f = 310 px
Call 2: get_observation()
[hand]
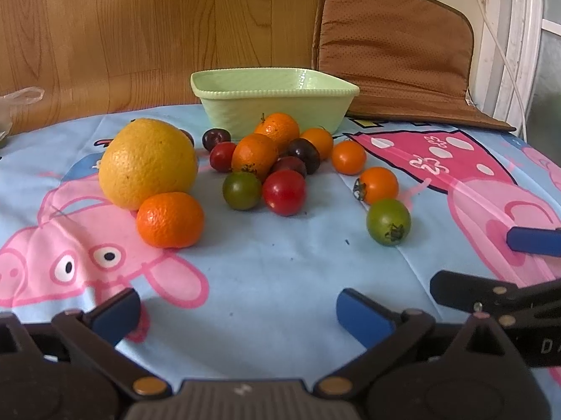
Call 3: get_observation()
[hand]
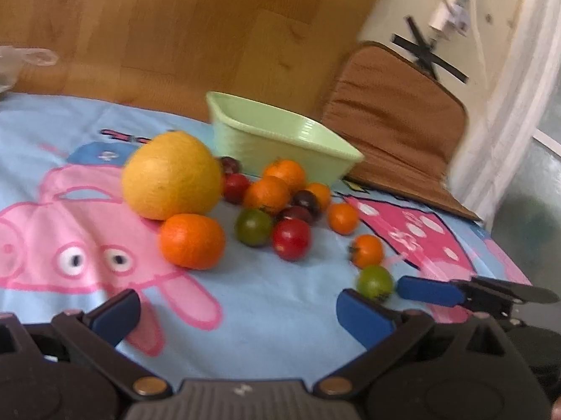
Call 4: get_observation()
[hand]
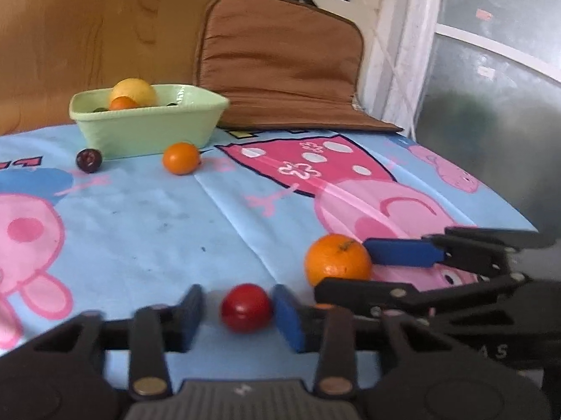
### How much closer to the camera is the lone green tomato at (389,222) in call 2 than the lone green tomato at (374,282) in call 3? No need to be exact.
1 in

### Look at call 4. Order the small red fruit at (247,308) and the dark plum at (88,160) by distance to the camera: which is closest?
The small red fruit

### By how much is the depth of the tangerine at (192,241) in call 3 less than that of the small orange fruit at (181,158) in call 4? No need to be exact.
4 in

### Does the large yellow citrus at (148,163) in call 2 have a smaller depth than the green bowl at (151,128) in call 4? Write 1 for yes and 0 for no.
1

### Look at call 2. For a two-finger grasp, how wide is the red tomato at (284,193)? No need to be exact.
1 in

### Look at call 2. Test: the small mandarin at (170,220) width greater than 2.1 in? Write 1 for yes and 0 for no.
0

